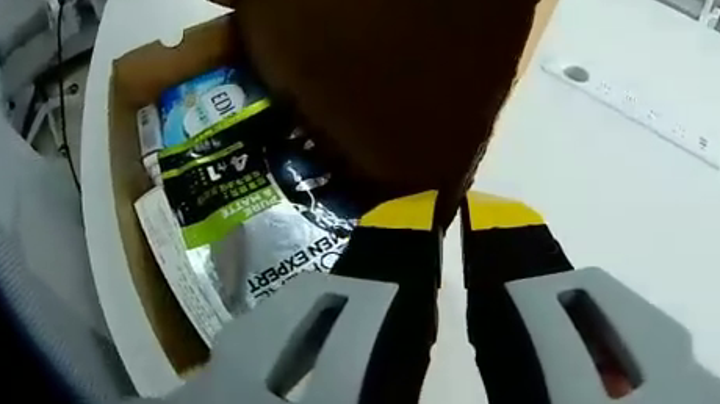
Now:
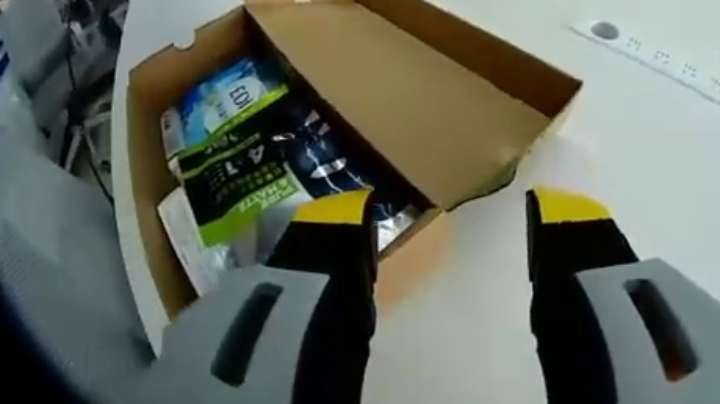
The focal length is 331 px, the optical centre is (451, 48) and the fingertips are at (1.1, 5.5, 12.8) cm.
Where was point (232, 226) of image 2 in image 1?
[213, 230]
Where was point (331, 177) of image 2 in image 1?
[313, 192]
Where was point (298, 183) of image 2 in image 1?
[281, 195]
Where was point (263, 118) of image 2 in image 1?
[247, 127]
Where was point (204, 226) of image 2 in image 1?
[185, 227]
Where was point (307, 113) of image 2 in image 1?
[292, 128]
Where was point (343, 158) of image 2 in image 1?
[327, 175]
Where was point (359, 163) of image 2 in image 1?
[342, 181]
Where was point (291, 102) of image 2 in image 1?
[275, 115]
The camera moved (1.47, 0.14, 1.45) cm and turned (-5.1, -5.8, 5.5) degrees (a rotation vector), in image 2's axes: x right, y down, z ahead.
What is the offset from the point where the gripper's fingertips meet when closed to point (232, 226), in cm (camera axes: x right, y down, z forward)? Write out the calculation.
Same point in image 1: (213, 230)
Lens distortion: large, but it has little effect on this depth
Corrected for the turn = (213, 230) rotated by (5.1, 5.8, -5.5) degrees = (284, 202)
Disparity in x = 284 − 232 = 52 px
Pixels from centre = 284 − 451 = -167 px
Depth = (focal length × move right − pixels from centre × move ahead) / disparity = (331 × 1.47 − (-167) × 1.45) / 52 = (486.57 − (-242.15)) / 52 = 728.72 / 52 = 14.0 cm
Right of the camera ≈ -12.7 cm
Down from the camera ≈ 10.3 cm
From the fingertips = (right, down, depth) − fingertips = (-12.7, 10.3, 14.0) − (1.1, 5.5, 12.8) = (-13.8, 4.8, 1.2) cm
Is that point where the fingertips would close? no
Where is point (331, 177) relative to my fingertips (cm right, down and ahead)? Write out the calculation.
Same point in image 1: (313, 192)
Lens distortion: large, but it has little effect on this depth
Corrected for the turn = (313, 192) rotated by (5.1, 5.8, -5.5) degrees = (367, 164)
Disparity in x = 367 − 331 = 36 px
Pixels from centre = 367 − 451 = -84 px
Depth = (focal length × move right − pixels from centre × move ahead) / disparity = (331 × 1.47 − (-84) × 1.45) / 36 = (486.57 − (-121.8)) / 36 = 608.37 / 36 = 16.9 cm
Right of the camera ≈ -6.8 cm
Down from the camera ≈ 7.3 cm
From the fingertips = (right, down, depth) − fingertips = (-6.8, 7.3, 16.9) − (1.1, 5.5, 12.8) = (-7.9, 1.8, 4.1) cm
Is that point where the fingertips would close? no
